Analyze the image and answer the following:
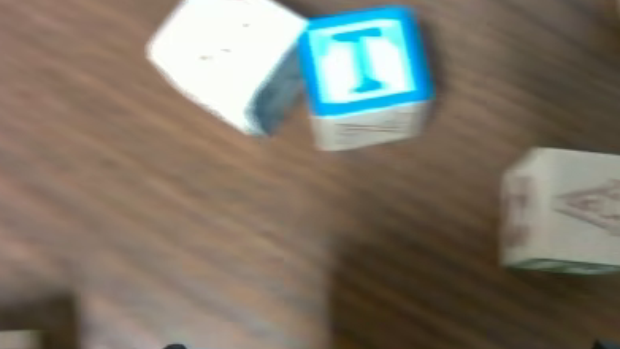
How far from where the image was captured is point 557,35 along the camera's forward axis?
0.172 metres

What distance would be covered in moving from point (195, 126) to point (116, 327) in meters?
0.066

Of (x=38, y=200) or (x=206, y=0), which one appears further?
(x=38, y=200)

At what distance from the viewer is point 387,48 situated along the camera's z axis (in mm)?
142

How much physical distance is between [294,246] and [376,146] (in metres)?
0.041

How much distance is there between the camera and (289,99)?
167mm

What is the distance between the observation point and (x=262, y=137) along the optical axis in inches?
6.71

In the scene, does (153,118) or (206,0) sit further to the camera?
(153,118)

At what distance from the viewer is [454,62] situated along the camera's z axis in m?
0.173

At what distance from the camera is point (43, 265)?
16.6 centimetres

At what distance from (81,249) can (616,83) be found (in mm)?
182

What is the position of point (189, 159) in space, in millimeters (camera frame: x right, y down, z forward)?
(-37, -5, 171)

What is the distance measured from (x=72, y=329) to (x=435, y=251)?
0.111 m

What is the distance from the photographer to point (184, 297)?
159 millimetres

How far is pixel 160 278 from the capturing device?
16.2 centimetres

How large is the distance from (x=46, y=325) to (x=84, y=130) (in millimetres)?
61

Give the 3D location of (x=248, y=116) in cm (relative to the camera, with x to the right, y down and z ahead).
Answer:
(-1.6, -1.6, 14.7)

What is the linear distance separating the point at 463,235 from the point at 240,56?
8.5cm

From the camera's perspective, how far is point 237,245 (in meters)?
0.162

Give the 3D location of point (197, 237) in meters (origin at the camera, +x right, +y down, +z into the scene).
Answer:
(-0.034, 0.019, 0.164)

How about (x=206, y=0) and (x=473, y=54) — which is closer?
(x=206, y=0)
